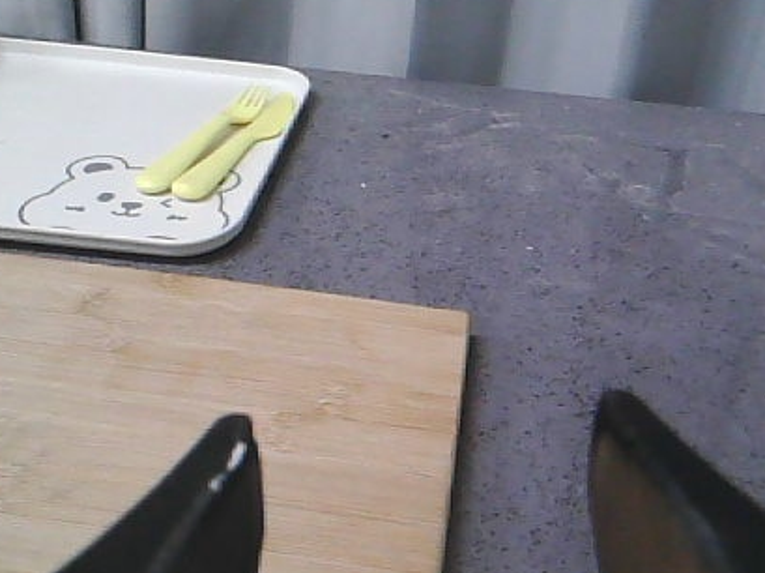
the wooden board at x=12, y=396 offset from gripper (L/R) ... 16.4 cm left.
TCP to the wooden board at x=12, y=396 along tool axis ... 21.9 cm.
